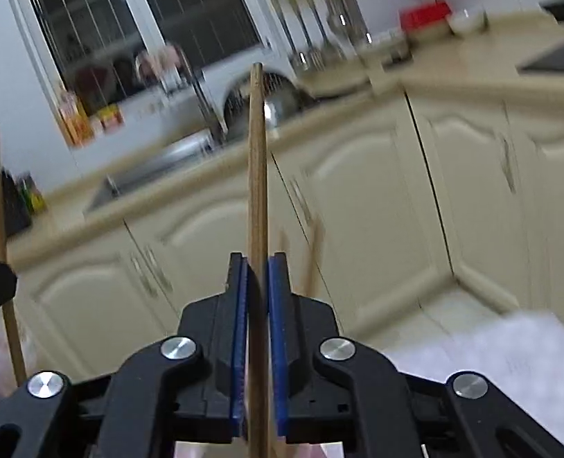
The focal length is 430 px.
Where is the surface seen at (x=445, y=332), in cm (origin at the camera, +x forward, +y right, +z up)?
(130.7, 53.0, -35.1)

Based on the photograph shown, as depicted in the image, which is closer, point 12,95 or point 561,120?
point 561,120

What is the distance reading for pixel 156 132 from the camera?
61.21 inches

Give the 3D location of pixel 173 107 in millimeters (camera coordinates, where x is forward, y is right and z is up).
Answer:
(1539, -411, 453)

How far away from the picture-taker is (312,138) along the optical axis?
44.11 inches

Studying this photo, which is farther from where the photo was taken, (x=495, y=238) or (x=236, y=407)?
(x=495, y=238)

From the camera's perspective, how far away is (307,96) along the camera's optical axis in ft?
4.01

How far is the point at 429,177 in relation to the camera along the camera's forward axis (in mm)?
1259

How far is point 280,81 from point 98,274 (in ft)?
2.71

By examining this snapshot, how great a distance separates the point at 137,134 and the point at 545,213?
4.543 feet

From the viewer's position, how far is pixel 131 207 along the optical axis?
1.05 metres

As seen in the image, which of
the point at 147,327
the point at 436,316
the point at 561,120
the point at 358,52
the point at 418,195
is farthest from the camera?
the point at 358,52

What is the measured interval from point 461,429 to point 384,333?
1430 millimetres

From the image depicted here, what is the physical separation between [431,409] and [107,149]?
164.3cm

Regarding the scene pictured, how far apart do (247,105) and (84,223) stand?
2.021 feet

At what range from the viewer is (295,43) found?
1.57 metres

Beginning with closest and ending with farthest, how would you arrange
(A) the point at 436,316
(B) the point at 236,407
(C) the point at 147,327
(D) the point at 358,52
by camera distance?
(B) the point at 236,407 → (C) the point at 147,327 → (A) the point at 436,316 → (D) the point at 358,52

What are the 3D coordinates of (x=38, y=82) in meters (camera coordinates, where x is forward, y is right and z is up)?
(1.350, -0.916, 0.523)

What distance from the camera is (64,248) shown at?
1.03 meters

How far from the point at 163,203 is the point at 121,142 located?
0.61 meters

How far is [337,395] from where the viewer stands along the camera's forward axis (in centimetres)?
7.7

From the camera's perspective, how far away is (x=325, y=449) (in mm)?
343

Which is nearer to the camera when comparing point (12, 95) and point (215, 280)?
point (215, 280)
